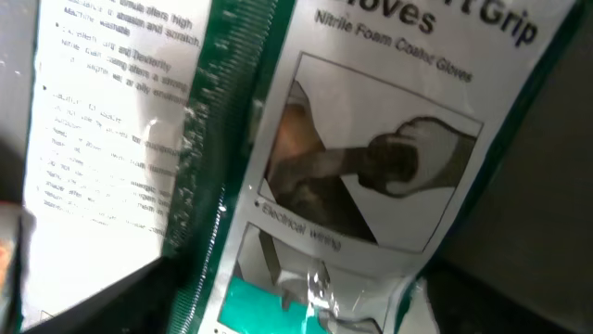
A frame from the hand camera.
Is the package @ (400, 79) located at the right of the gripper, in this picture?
yes

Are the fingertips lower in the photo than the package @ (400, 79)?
yes

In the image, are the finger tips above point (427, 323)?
yes

